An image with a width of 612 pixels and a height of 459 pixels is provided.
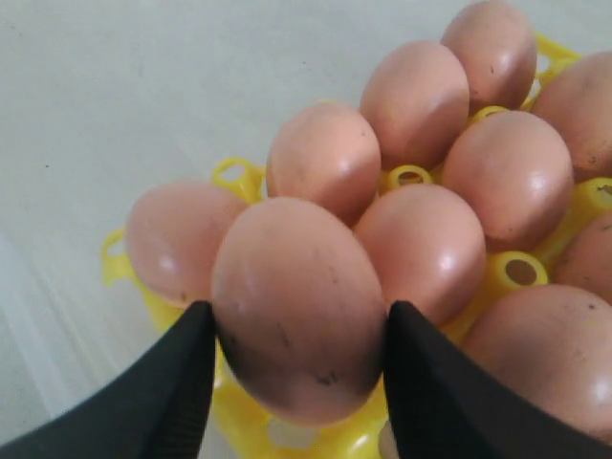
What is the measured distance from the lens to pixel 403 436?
10.3cm

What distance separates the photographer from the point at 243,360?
4.09 inches

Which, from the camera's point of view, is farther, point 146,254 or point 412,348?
point 146,254

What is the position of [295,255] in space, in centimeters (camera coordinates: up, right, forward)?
(-1.0, -0.2, 10.2)

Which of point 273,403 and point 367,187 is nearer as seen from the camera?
point 273,403

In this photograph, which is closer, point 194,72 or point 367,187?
point 367,187

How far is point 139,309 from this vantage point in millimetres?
205

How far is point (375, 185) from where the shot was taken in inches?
6.73

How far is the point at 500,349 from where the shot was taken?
0.125 metres

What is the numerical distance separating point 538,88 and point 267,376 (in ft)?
0.588

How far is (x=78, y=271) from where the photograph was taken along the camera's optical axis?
0.217 metres

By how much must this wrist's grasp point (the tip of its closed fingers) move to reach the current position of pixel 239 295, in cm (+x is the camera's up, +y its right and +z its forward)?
(1.3, -1.3, -1.8)

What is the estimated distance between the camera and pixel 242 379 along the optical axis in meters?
0.108

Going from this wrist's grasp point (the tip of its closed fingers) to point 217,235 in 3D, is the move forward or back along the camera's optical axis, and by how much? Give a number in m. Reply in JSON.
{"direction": "forward", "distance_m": 0.028}

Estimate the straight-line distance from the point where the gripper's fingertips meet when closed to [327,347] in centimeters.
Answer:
2.2

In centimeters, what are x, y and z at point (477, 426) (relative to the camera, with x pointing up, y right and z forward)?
(-3.2, 2.5, 6.9)

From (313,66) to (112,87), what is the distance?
0.123m

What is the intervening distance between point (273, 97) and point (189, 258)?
6.19 inches

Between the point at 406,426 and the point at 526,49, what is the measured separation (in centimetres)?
16.1

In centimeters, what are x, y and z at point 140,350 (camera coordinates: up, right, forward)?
(-5.8, -6.7, 19.4)

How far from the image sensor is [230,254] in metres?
0.108

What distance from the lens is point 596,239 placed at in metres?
0.144

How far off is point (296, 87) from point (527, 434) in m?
0.244

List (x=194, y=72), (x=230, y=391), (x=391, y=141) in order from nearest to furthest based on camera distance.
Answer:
(x=230, y=391) < (x=391, y=141) < (x=194, y=72)

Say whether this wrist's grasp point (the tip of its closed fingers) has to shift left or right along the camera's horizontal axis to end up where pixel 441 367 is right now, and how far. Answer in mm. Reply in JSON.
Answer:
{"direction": "right", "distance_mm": 26}

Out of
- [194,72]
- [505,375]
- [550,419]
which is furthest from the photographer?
[194,72]

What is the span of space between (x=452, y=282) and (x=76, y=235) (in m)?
0.178
